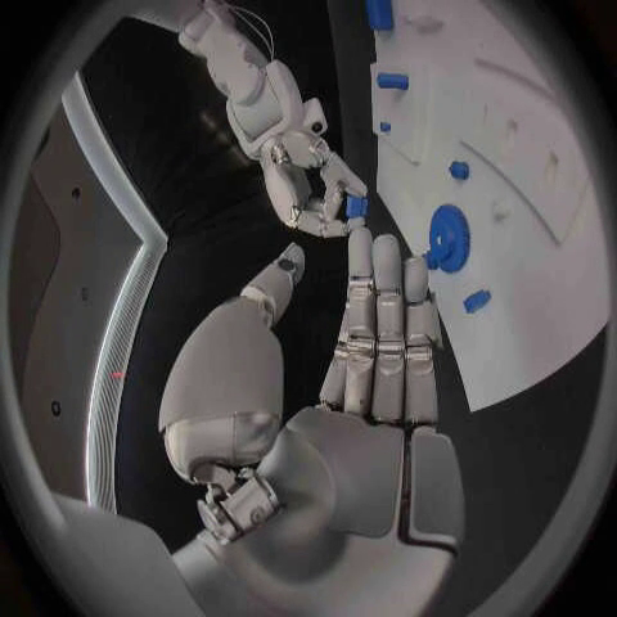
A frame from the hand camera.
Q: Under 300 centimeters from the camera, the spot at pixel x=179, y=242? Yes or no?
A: yes
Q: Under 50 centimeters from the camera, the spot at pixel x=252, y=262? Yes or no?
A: no
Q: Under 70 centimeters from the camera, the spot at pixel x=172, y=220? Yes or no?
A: no
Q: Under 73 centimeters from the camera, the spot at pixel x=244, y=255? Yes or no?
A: no
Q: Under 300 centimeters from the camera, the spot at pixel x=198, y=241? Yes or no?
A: yes
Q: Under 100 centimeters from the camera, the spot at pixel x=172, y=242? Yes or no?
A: no
